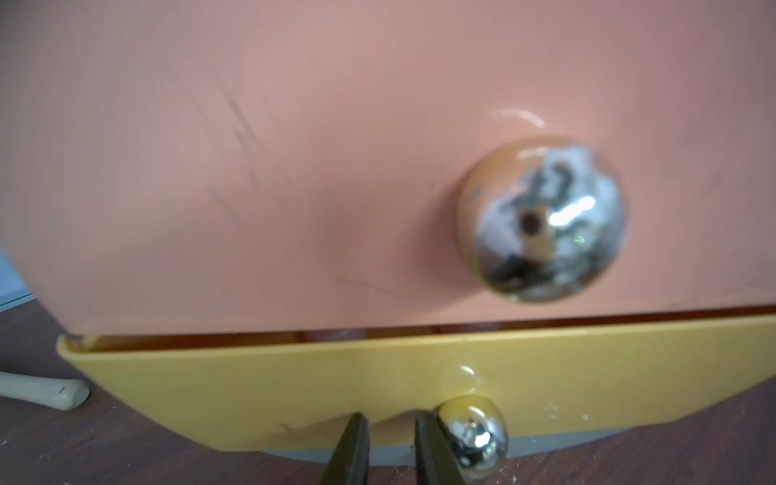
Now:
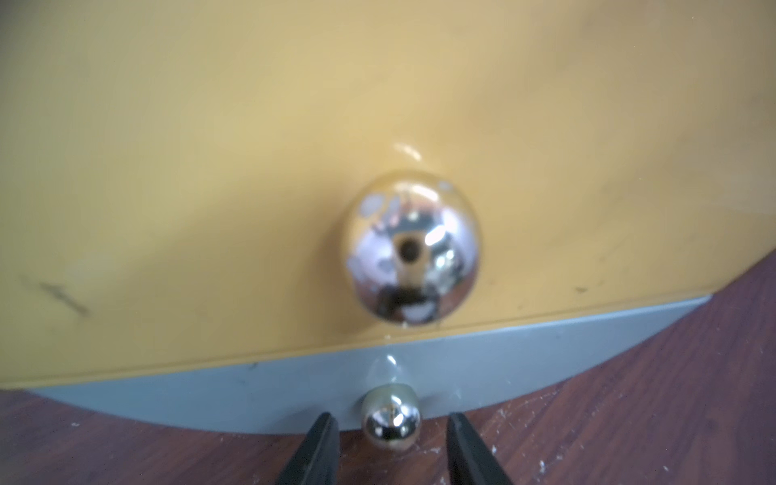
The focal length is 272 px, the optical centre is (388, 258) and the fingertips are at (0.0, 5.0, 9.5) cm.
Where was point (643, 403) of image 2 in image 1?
[635, 450]
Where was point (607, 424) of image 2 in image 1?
[605, 465]
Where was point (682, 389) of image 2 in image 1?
[669, 441]
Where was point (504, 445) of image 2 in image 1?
[522, 476]
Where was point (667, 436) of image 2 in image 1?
[652, 478]
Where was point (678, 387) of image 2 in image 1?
[666, 439]
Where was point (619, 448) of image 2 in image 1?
[612, 484]
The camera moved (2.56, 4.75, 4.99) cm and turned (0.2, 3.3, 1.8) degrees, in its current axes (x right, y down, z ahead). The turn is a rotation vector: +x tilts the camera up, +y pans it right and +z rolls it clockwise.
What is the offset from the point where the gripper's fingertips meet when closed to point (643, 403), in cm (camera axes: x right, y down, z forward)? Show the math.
Same point in image 1: (635, 450)
Lens distortion: small, but non-square pixels can throw off triangulation
Depth ≈ 15.7 cm
Right of the camera ≈ 14.8 cm
Down from the camera ≈ 7.8 cm
Offset = (right, down, depth) - fingertips = (14.8, 7.8, 15.7) - (0.0, 5.0, 9.5) = (14.8, 2.8, 6.2) cm
Would closing now pinch that exact spot? no
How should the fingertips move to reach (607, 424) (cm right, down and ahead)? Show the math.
Same point in image 1: (605, 465)
Lens distortion: small, but non-square pixels can throw off triangulation
Depth ≈ 15.0 cm
Right of the camera ≈ 12.2 cm
Down from the camera ≈ 8.6 cm
Offset = (right, down, depth) - fingertips = (12.2, 8.6, 15.0) - (0.0, 5.0, 9.5) = (12.2, 3.6, 5.5) cm
Would closing now pinch that exact spot? no
